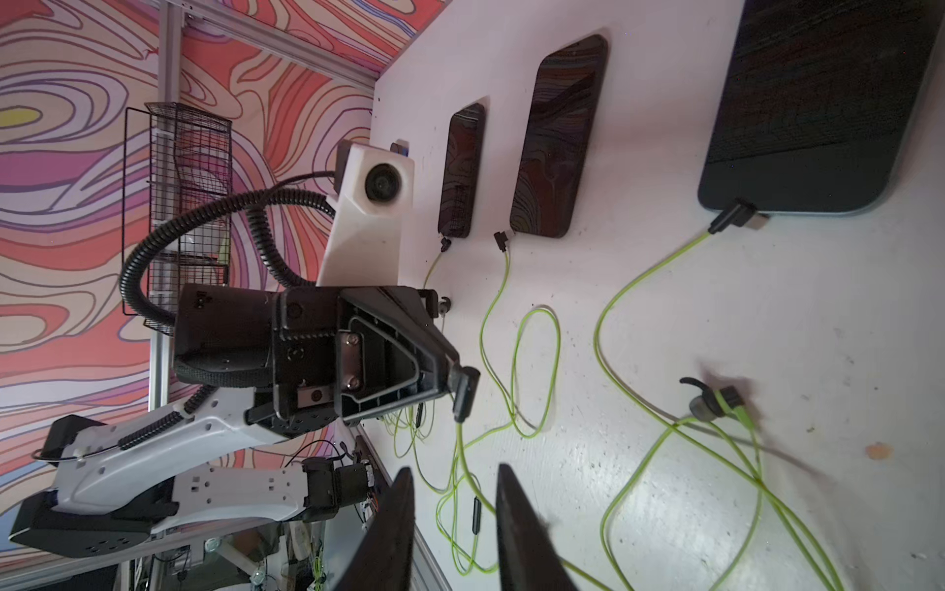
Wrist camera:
How far sideways must you move the gripper to be aligned with the dark plug seen at column 464, row 391? In cm, please. Reply in plain English.
In the left-right direction, the dark plug seen at column 464, row 391 is displaced from the claw by 0.2 cm to the right.

In the wrist camera, up or down from the end effector centerline, how far is the dark plug seen at column 464, row 391? In cm, please. Reply in plain English.
The vertical component of the dark plug seen at column 464, row 391's offset from the gripper axis, in the wrist image, is 0.3 cm up.

Estimate how much forward motion is left before the fingertips draw level with the dark plug seen at column 464, row 391. In cm, please. Reply in plain English.
For the fingertips to be even with the dark plug seen at column 464, row 391, the arm must advance 3.3 cm.

